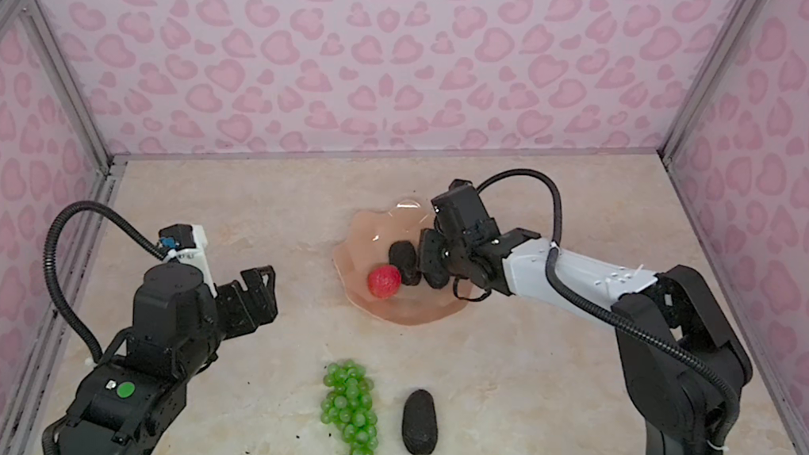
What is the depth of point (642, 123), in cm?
121.4
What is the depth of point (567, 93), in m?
1.16
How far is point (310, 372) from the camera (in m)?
0.93
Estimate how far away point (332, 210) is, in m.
1.14
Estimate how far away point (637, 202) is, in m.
1.16
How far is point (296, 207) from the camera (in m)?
1.15
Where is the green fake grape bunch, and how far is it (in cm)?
(349, 406), 85.0 cm
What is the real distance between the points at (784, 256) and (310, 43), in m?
0.87
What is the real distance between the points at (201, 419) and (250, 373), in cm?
9.8
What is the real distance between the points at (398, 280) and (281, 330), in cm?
21.2
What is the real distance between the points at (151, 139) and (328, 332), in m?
0.58
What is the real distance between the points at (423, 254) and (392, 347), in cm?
17.6
